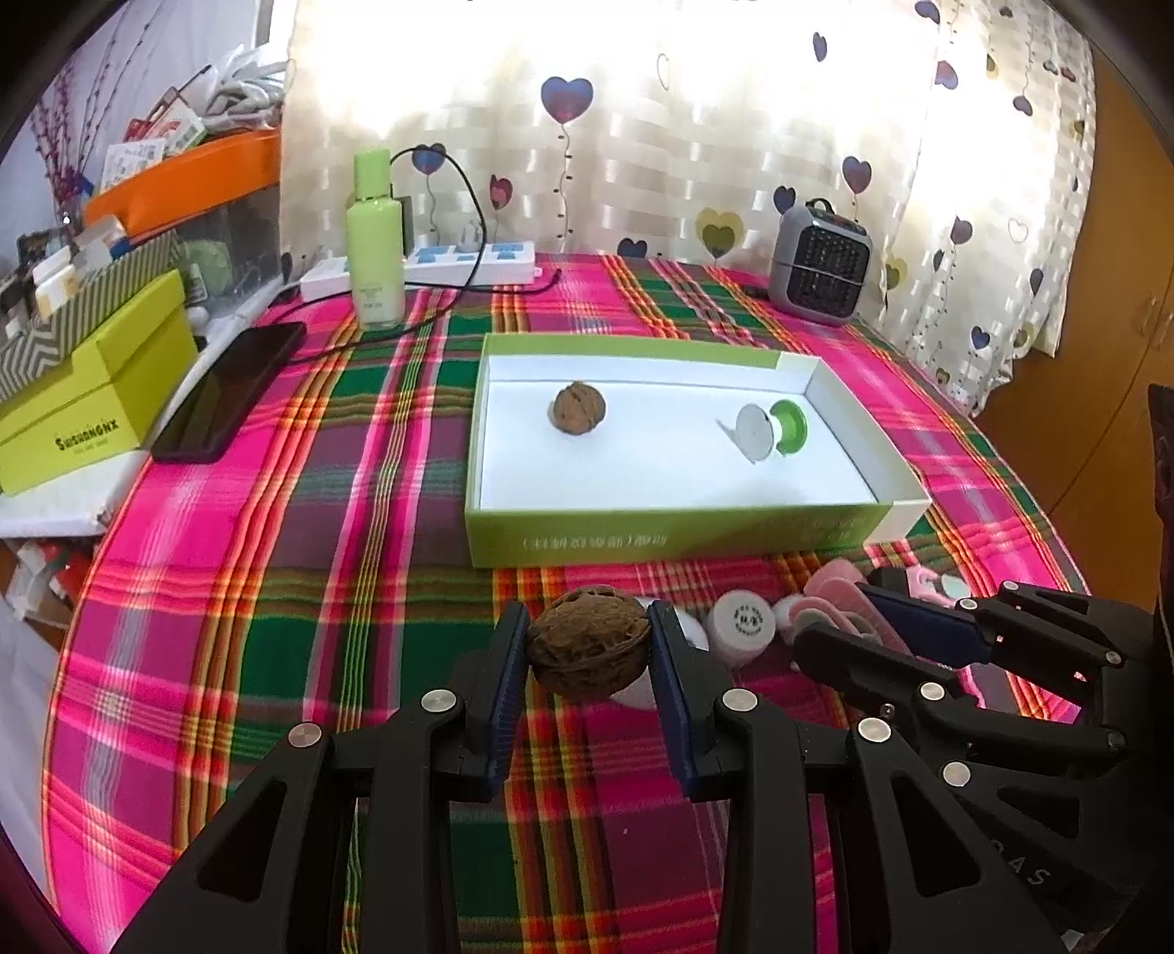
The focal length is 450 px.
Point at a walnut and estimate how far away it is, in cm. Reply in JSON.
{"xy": [588, 643], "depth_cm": 10.2}
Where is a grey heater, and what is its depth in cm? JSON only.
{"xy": [821, 249], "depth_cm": 38.6}
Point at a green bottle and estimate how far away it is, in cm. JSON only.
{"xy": [376, 216], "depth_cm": 26.4}
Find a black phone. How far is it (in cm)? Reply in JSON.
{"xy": [218, 405], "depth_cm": 23.3}
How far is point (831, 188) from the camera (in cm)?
50.2
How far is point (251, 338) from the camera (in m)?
0.288
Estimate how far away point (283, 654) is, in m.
0.146
